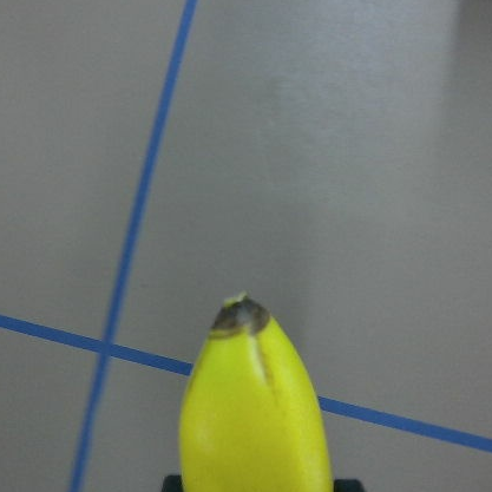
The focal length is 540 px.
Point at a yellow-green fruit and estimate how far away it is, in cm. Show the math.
Position in the image: (250, 433)
Edge pixels: (185, 394), (315, 394)
Size in pixels = 315 - 185 = 130 px
True size ≈ 3.2 cm
Distance from the camera = focal length * true size / size in pixels = 540 * 3.2 / 130 = 13.3 cm
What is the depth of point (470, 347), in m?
0.433
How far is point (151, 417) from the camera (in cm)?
44.0
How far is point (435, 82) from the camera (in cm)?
46.9
